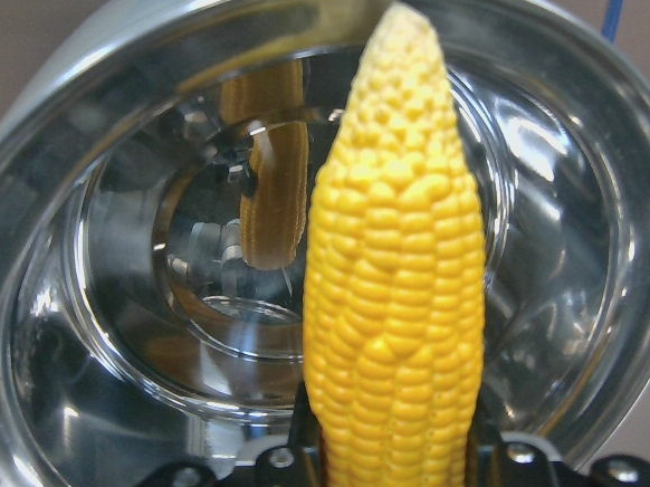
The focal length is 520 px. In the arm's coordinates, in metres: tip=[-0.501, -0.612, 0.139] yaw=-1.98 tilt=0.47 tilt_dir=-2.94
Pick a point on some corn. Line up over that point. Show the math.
Corn: pixel (393, 295)
Where the gripper would land: (308, 248)
Gap right in the image ≈ -0.008 m (measured parallel to the ground, though from here the point appears right of the landing spot)
Gap up in the image ≈ 0.062 m (measured parallel to the ground, though from here the point appears below the landing spot)
Image right, in the arm's axes = (cos(yaw), sin(yaw)) = (cos(-1.98), sin(-1.98)) = (-0.398, -0.917)
Image up, in the arm's axes = (-sin(yaw), cos(yaw)) = (0.917, -0.398)
Move = gap right × image right + gap up × image up = -0.008 × (-0.398, -0.917) + 0.062 × (0.917, -0.398) = (0.060, -0.017) m
New position = tip + move = (-0.501, -0.612) + (0.060, -0.017) = (-0.441, -0.629) m
Length of the move = √(0.060² + (-0.017)²) = 0.062 m
Lined up to begin with (within 0.02 m)? 0.062 ≥ 0.02, so no
